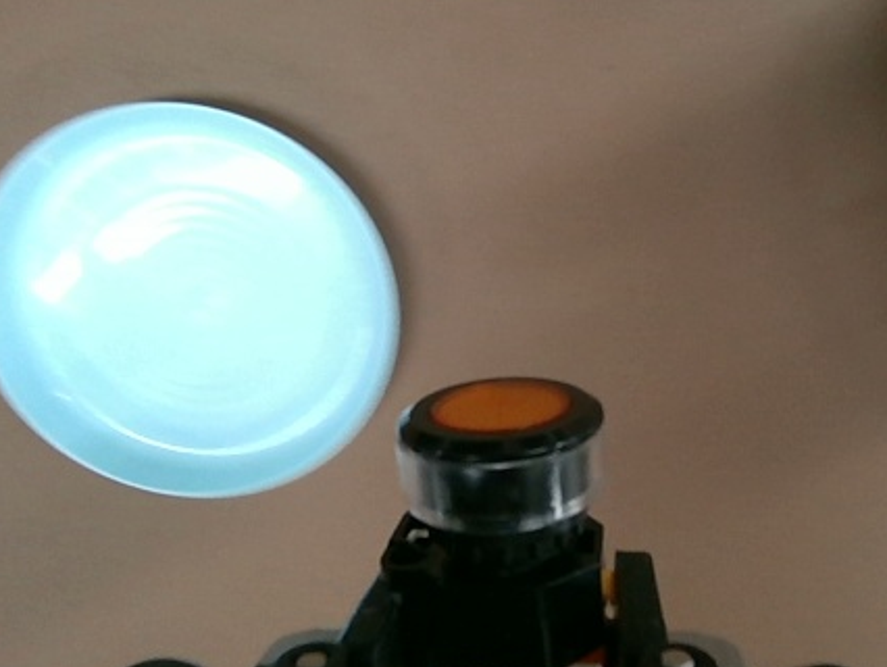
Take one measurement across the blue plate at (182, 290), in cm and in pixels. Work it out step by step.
True span ≈ 18.4 cm
Edge pixels: (182, 105), (182, 495)
Span in the image = 495 - 105 = 390 px
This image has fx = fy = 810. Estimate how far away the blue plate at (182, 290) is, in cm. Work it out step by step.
Depth = focal length * true span / span in the image = 810 * 18.4 / 390 = 38.2 cm
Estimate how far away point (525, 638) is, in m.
0.126
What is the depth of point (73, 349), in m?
0.373
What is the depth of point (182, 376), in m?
0.384
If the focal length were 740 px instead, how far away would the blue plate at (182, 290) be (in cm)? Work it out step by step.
Depth = focal length * true span / span in the image = 740 * 18.4 / 390 = 34.9 cm
